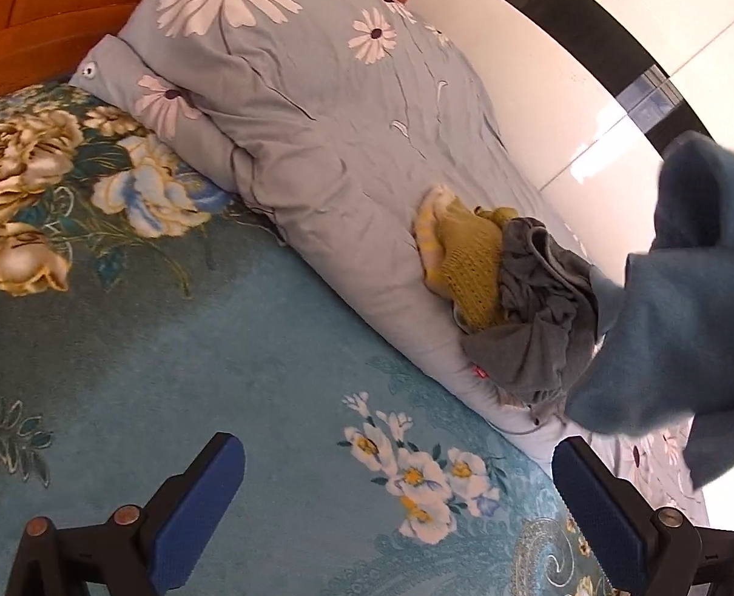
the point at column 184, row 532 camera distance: 0.065 m
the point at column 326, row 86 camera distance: 0.583 m
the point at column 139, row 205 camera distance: 0.375 m
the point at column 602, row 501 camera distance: 0.068 m
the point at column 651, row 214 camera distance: 1.239 m
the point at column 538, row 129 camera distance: 1.301 m
